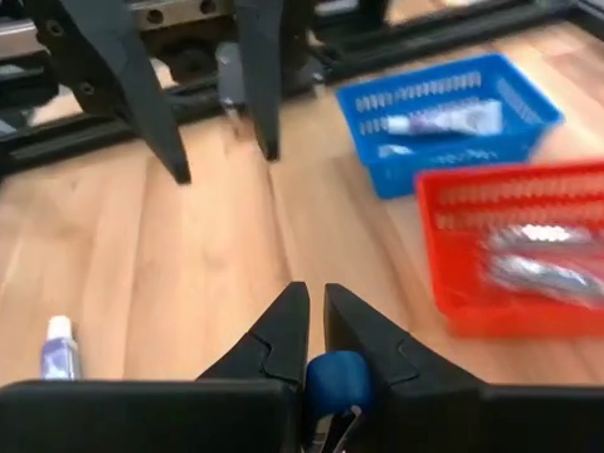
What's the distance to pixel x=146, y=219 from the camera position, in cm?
about 40.0 centimeters
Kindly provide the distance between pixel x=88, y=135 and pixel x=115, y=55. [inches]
about 16.9 inches
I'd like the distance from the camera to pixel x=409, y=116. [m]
about 0.394 meters
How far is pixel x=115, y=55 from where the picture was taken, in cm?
about 12.3 centimeters
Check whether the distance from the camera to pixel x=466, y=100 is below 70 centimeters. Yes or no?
yes
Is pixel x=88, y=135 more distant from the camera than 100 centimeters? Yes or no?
no
